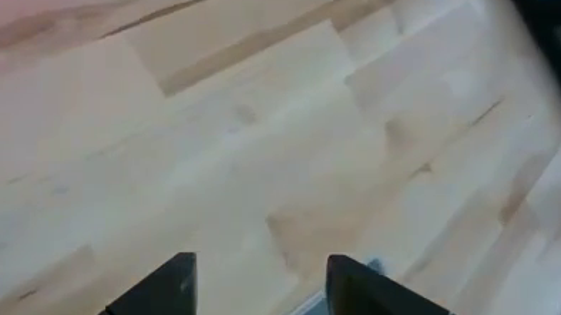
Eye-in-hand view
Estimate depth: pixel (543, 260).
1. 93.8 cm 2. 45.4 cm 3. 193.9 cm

2

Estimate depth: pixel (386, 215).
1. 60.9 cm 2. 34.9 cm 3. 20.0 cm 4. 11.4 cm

2

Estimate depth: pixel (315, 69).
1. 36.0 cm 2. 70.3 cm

1

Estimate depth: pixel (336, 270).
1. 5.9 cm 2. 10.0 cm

2

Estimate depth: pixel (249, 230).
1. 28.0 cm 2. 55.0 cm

1

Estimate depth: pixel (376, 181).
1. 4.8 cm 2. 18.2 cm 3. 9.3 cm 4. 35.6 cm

4

